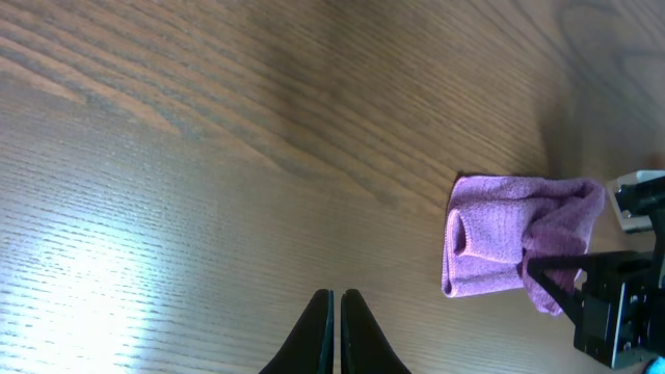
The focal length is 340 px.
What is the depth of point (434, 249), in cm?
32.2
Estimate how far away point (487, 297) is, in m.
0.354
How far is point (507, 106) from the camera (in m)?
0.333
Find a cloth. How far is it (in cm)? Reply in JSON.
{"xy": [521, 217], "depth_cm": 34.2}
